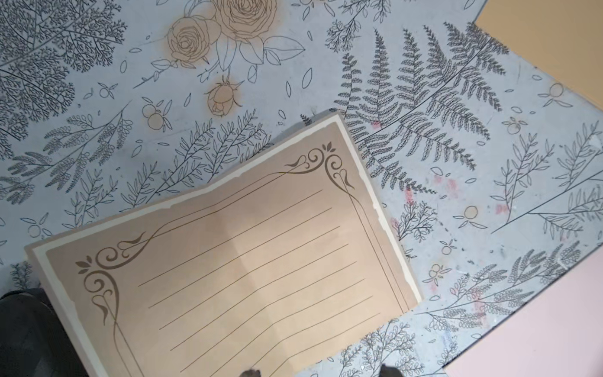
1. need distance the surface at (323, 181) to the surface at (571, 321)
Roughly 18.4 cm
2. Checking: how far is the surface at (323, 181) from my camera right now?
Roughly 18.6 cm
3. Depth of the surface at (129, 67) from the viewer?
Roughly 19.9 cm
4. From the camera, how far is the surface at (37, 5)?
Roughly 20.4 cm
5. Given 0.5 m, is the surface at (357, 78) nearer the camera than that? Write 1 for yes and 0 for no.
1
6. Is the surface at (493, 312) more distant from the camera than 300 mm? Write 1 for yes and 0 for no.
0
